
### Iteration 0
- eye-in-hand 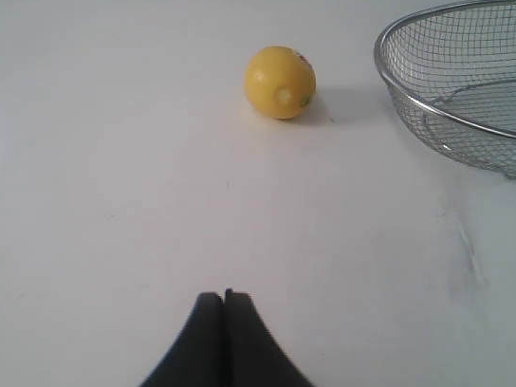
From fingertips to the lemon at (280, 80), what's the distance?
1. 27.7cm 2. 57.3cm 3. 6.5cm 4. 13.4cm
1


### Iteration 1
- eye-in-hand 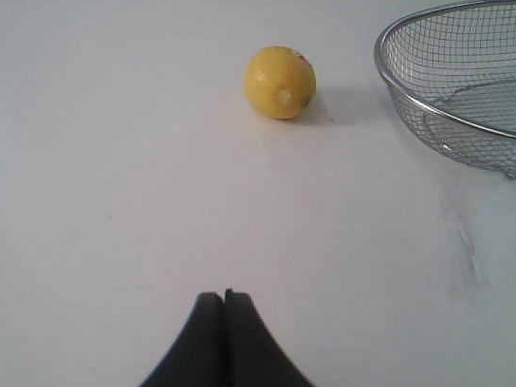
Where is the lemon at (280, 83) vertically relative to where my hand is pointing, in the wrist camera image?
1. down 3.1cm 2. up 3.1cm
2


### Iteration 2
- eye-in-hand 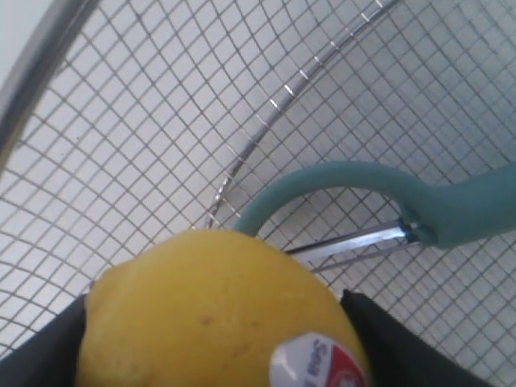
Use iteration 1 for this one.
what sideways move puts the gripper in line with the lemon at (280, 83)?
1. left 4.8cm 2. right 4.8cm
2

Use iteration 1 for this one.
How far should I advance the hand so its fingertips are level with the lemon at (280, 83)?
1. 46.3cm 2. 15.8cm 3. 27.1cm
3

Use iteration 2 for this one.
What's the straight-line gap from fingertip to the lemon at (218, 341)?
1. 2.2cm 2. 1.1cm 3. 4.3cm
3

